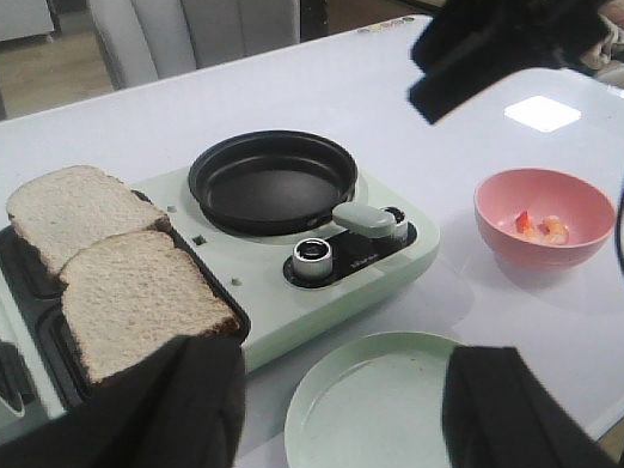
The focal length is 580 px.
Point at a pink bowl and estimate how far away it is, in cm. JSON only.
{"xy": [542, 192], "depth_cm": 63.8}
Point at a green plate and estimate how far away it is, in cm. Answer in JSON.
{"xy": [366, 451], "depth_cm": 43.0}
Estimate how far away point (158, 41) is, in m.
1.30
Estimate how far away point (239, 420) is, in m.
0.11
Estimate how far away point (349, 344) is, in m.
0.48
